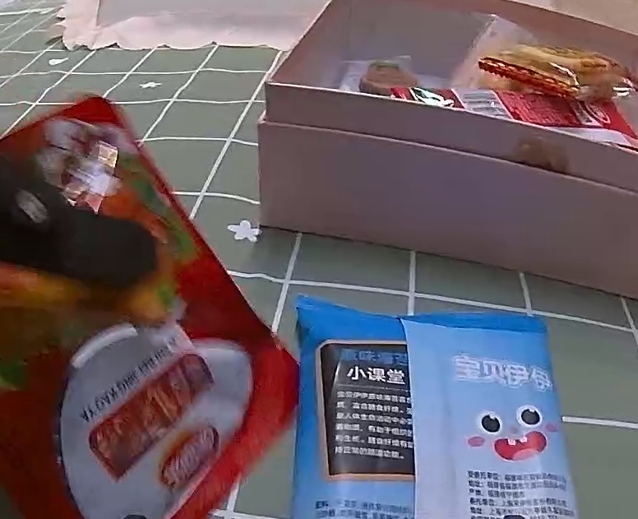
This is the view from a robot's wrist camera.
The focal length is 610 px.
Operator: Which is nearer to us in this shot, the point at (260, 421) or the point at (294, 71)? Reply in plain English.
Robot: Between the point at (260, 421) and the point at (294, 71), the one that comes first in depth is the point at (260, 421).
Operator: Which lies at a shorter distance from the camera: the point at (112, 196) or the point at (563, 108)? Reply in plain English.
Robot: Of the point at (112, 196) and the point at (563, 108), the camera is closer to the point at (112, 196).
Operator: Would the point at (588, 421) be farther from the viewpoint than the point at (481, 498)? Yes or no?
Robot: Yes
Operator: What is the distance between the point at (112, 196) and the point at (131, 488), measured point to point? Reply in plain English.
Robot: The Euclidean distance from the point at (112, 196) to the point at (131, 488) measures 0.079 metres.
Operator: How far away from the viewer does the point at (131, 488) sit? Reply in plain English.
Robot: The depth at the point at (131, 488) is 0.149 metres.
